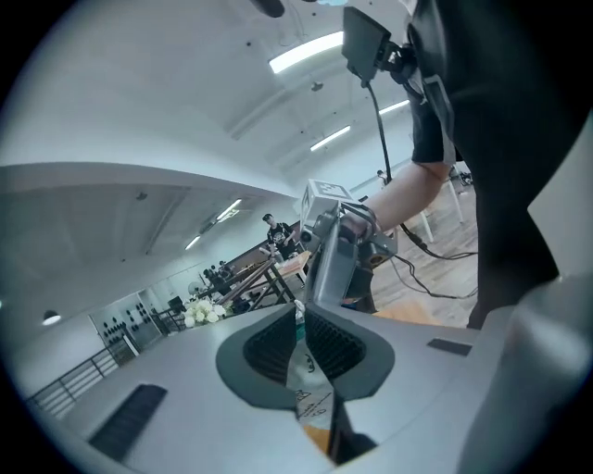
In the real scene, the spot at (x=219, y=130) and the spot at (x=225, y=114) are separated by 0.33 meters, point to point.
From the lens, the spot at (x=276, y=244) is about 2.84 meters away.
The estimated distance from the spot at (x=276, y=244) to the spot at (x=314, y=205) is 2.71 meters.
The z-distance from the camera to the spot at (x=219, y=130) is 2.00 meters.
